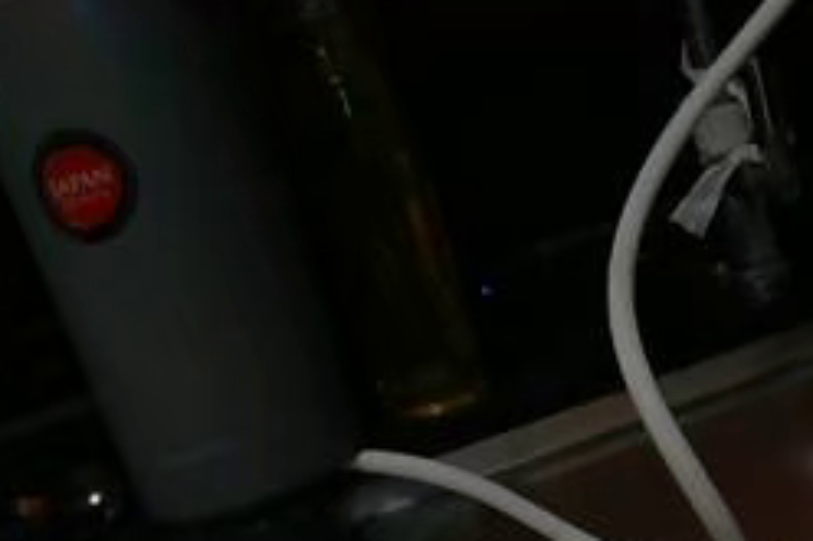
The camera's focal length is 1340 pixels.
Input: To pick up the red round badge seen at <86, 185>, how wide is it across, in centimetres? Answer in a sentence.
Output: The red round badge seen at <86, 185> is roughly 4.1 cm across.
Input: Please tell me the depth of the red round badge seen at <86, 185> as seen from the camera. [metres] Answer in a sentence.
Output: The depth of the red round badge seen at <86, 185> is 0.575 m.
